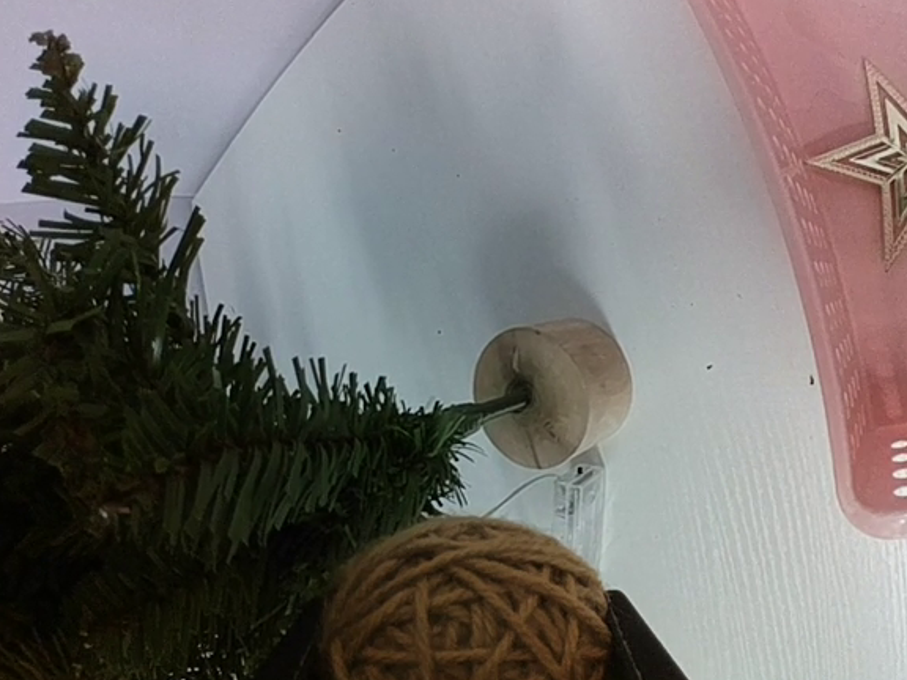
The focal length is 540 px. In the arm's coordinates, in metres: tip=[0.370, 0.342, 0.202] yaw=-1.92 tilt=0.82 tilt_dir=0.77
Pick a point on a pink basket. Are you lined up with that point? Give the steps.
Pink basket: pixel (896, 332)
Spot straight below the gripper: (756, 410)
Error right in the image ≈ 0.067 m
Error up in the image ≈ 0.045 m
Image right, in the arm's axes = (cos(yaw), sin(yaw)) = (cos(-1.92), sin(-1.92)) = (-0.342, -0.940)
Image up, in the arm's axes = (-sin(yaw), cos(yaw)) = (0.940, -0.342)
Move = error right × image right + error up × image up = 0.067 × (-0.342, -0.940) + 0.045 × (0.940, -0.342) = (0.019, -0.078) m
Goal = tip + move = (0.370, 0.342) + (0.019, -0.078) = (0.389, 0.264) m
Distance to move = √(0.019² + (-0.078)²) = 0.080 m
Lined up (within 0.02 m)? 0.080 ≥ 0.02, so no
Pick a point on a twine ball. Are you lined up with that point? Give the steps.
Twine ball: pixel (466, 619)
Spot straight below the gripper: (756, 410)
Error right in the image ≈ 0.013 m, ignoring height (the point only appears left of the landing spot because of the viewpoint)
Error up in the image ≈ 0.016 m, ignoring height (the point only appears below the landing spot because of the viewpoint)
Image right, in the arm's axes = (cos(yaw), sin(yaw)) = (cos(-1.92), sin(-1.92)) = (-0.342, -0.940)
Image up, in the arm's axes = (-sin(yaw), cos(yaw)) = (0.940, -0.342)
Move = error right × image right + error up × image up = 0.013 × (-0.342, -0.940) + 0.016 × (0.940, -0.342) = (0.011, -0.018) m
Goal = tip + move = (0.370, 0.342) + (0.011, -0.018) = (0.381, 0.324) m
Distance to move = √(0.011² + (-0.018)²) = 0.021 m
Lined up (within 0.02 m)? 0.021 ≥ 0.02, so no
